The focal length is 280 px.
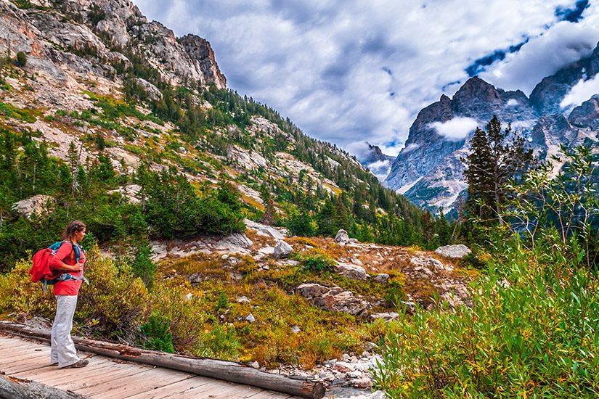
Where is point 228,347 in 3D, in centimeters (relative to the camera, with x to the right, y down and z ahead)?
(-232, 483, 926)

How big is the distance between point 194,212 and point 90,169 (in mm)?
32320

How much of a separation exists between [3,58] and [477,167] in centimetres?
11025

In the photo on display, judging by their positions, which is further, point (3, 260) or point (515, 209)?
point (3, 260)

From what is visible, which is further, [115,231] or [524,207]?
[115,231]

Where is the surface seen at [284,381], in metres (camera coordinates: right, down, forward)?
(-0.19, 2.30, 3.57)

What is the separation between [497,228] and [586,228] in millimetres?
967

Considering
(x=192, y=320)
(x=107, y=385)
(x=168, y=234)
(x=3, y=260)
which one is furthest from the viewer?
(x=168, y=234)

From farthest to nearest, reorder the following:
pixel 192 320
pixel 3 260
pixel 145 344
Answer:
pixel 3 260 > pixel 192 320 > pixel 145 344

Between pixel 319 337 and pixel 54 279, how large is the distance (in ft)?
25.0

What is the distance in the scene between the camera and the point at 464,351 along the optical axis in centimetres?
248

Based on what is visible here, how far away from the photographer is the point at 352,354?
897cm

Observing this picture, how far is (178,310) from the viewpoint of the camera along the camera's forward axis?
27.4 feet

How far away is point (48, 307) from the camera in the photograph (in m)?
8.02

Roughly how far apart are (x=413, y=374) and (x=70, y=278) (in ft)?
18.1

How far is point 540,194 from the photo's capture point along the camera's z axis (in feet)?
12.6

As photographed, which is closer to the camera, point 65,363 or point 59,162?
point 65,363

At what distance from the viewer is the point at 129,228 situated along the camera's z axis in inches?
749

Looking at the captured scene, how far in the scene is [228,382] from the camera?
4.05m

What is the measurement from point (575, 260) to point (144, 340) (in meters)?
8.34

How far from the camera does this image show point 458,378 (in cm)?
236

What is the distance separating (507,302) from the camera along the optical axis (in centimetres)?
263

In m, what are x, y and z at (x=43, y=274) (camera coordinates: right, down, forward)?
(-4.25, 1.24, 4.70)
